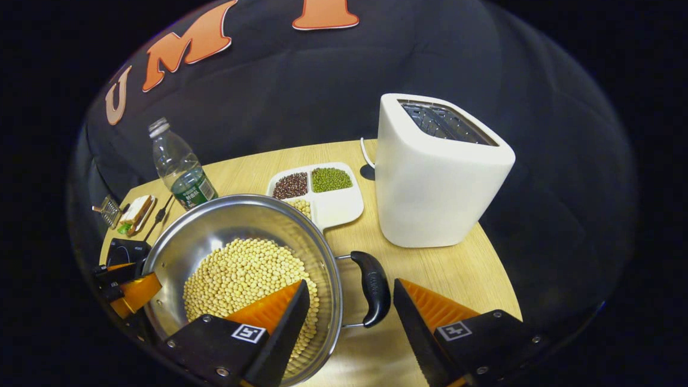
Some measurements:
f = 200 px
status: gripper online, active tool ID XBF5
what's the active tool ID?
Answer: The active tool ID is XBF5.
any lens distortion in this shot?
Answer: Yes, strong fisheye with dark edges
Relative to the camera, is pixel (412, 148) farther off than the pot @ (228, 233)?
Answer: No
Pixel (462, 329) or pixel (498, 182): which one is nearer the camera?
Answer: Pixel (462, 329)
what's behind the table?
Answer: Dark fabric-like backdrop with orange letters
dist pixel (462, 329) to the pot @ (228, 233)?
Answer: 28cm
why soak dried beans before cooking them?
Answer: So they cook faster and more evenly
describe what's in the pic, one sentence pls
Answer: A fisheye view of a table with a metal pot of pale yellow beans, a white divided tray of beans, a clear bottle and a white toaster-like appliance, with black and orange gripper fingers in front.
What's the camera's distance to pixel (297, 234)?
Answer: 20cm
